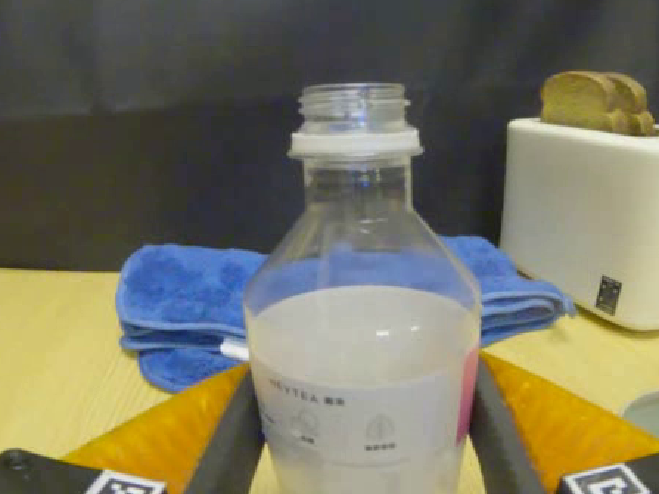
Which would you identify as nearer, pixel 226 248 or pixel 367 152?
pixel 367 152

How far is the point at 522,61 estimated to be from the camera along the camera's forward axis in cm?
39.9

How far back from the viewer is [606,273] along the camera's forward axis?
0.336 m

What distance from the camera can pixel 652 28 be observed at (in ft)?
1.196

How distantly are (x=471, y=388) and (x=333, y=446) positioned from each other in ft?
0.140

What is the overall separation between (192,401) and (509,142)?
391 millimetres

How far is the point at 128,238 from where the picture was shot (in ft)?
1.440

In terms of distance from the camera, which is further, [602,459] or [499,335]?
[499,335]

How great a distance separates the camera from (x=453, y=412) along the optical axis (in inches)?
4.78

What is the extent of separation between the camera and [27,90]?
0.355 metres

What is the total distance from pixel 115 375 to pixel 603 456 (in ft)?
1.055

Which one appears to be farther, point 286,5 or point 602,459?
point 286,5

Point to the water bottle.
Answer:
[363,373]

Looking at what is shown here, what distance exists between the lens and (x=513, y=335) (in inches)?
14.05

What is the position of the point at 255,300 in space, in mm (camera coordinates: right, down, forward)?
(-19, 16, 122)

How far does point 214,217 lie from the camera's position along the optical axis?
43.6 cm

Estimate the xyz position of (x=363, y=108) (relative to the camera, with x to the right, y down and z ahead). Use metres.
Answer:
(0.008, -0.038, 0.109)

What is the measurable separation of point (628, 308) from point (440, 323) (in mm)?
299
